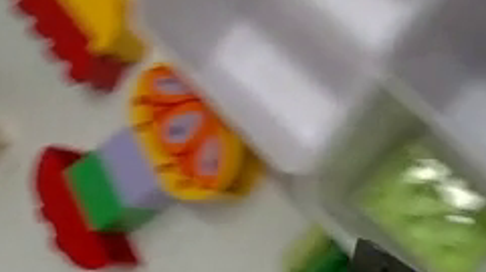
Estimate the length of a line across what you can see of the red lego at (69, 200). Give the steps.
Actual span ≈ 6.3 cm
Edges: (43, 150), (106, 269)
Apparent span = √((106 - 43)² + (269 - 150)²) = 135 px
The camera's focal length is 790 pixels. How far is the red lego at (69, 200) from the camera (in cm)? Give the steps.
Depth = focal length × actual span / apparent span = 790 × 6.3 / 135 = 36.9 cm
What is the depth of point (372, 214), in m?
0.295
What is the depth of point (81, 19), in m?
0.359
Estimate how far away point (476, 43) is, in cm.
27.6
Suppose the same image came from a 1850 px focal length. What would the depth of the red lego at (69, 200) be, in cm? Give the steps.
Depth = focal length × actual span / apparent span = 1850 × 6.3 / 135 = 86.3 cm
